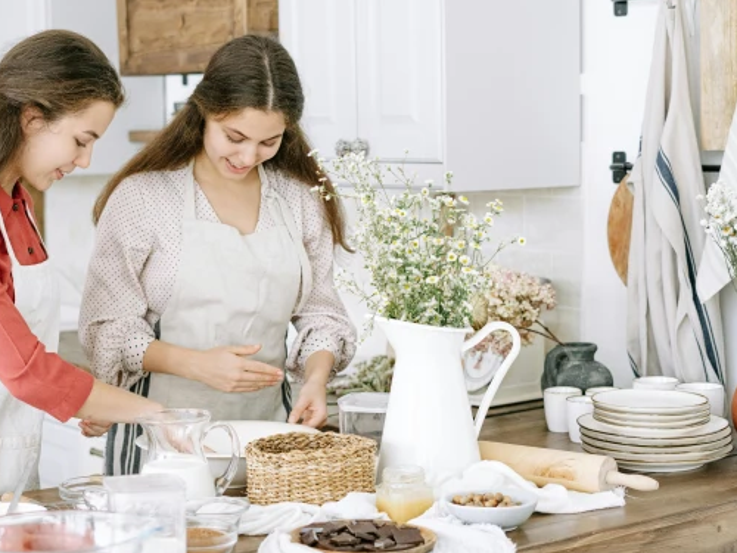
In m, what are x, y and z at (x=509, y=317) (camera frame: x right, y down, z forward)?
(0.34, 0.10, 3.28)

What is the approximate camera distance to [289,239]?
2.88 meters

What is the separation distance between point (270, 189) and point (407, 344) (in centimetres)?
71

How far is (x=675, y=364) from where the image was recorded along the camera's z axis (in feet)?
10.1

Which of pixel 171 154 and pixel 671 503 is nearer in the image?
pixel 671 503

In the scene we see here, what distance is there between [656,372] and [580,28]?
35.5 inches

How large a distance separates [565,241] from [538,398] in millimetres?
412

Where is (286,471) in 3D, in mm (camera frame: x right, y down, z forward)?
(-134, 319, 2212)

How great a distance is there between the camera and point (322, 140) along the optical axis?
3.54 m

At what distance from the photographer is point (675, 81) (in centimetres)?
305

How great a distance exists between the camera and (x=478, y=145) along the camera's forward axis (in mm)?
3241

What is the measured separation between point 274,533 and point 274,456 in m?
0.21

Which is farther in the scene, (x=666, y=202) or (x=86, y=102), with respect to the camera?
(x=666, y=202)

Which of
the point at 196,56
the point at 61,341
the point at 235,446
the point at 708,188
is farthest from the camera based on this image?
the point at 61,341

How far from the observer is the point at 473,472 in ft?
7.53

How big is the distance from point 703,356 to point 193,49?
1.65 m

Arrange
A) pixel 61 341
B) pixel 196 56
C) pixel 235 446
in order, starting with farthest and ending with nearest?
pixel 61 341, pixel 196 56, pixel 235 446

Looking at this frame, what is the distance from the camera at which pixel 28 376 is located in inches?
87.5

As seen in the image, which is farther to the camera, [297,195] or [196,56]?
[196,56]

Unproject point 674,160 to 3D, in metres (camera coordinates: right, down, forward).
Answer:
(0.69, -0.26, 3.08)

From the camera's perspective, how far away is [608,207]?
133 inches

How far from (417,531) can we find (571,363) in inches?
44.8

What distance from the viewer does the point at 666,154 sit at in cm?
307
